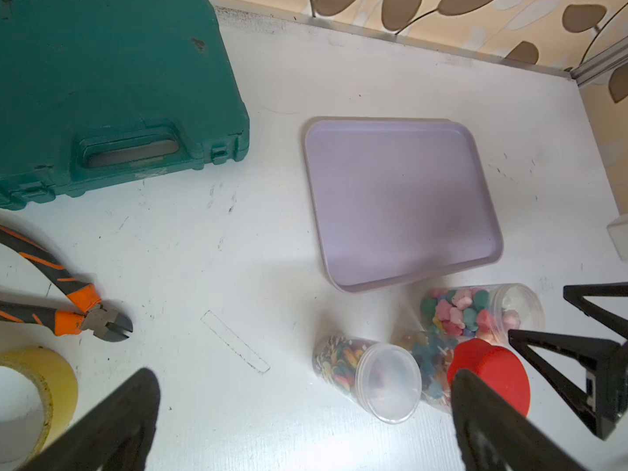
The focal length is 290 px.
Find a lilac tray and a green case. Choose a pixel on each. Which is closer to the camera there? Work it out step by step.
Lilac tray: at (402, 200), depth ≈ 42.7 cm
Green case: at (85, 81), depth ≈ 27.4 cm
Compare the depths: 27.4 < 42.7
Answer: green case
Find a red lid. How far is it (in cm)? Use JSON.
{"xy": [496, 364], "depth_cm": 26.2}
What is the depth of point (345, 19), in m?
0.49
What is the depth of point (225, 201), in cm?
34.6
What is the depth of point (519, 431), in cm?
6.8
